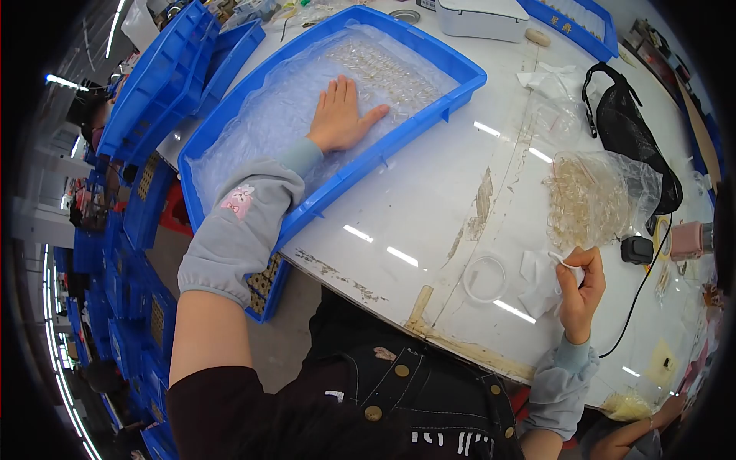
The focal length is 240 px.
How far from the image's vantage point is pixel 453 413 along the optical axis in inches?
7.12

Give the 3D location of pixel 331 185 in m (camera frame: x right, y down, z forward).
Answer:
(-0.054, -0.065, 0.289)

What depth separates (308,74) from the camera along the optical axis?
38.8cm

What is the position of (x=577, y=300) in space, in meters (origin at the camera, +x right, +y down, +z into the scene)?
(0.241, 0.075, 0.192)

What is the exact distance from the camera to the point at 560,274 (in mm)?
219

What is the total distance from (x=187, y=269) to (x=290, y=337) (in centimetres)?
123.9

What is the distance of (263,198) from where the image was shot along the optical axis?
26.4 cm

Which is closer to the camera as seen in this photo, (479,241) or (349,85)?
(479,241)

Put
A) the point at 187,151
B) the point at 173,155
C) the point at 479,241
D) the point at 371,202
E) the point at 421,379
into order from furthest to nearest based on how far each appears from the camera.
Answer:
the point at 173,155, the point at 187,151, the point at 371,202, the point at 479,241, the point at 421,379

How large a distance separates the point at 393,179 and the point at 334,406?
0.306 metres

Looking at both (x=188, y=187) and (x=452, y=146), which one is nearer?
(x=452, y=146)

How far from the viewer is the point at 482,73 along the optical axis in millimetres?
265

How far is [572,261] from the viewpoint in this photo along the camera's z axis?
209 mm

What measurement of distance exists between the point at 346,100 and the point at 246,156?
9.06 inches

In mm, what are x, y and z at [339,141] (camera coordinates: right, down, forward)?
(-52, -140, 326)

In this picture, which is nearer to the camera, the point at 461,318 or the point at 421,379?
the point at 421,379

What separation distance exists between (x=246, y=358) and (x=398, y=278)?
8.90 inches

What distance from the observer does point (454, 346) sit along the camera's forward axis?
306 millimetres

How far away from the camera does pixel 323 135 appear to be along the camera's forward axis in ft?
1.030

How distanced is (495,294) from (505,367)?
0.419ft

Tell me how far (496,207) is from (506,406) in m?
0.280

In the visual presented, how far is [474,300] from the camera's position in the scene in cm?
30.7

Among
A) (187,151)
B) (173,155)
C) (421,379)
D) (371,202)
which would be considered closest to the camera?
(421,379)
